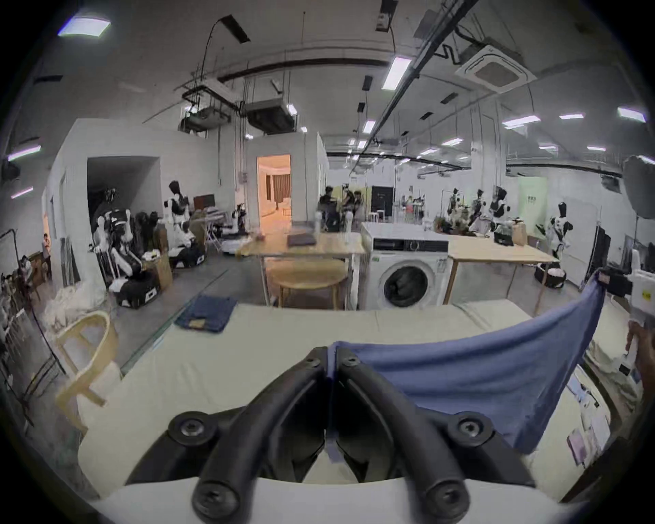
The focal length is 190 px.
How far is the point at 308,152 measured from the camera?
5359 mm

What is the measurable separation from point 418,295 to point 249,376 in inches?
50.55

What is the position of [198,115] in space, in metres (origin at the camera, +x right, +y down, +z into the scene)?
(-3.279, -3.732, 3.235)

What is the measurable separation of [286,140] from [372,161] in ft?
11.97

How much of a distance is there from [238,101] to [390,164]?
6.00 m

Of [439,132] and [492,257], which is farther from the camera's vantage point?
[439,132]

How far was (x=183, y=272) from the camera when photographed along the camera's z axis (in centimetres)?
270.9

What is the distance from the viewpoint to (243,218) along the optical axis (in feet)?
11.21

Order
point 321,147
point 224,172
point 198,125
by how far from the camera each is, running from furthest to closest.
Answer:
point 321,147
point 224,172
point 198,125

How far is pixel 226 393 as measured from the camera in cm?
45.9

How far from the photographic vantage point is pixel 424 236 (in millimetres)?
1289

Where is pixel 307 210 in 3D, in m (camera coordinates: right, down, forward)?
(-0.638, -1.644, 5.989)

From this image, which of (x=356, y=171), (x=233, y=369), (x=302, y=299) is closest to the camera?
(x=233, y=369)

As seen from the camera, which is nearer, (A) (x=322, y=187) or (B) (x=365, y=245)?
(B) (x=365, y=245)

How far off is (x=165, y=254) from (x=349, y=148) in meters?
8.03

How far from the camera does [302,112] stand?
22.051 feet

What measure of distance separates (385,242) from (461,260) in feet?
1.97

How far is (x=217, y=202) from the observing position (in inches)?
199.85

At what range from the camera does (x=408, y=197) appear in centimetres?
713.4

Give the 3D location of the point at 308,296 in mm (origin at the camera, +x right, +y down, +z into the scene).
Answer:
(-207, 372, 2073)

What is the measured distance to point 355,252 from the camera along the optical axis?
1321 mm

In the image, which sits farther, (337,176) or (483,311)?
(337,176)

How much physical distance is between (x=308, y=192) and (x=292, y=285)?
490.0 centimetres
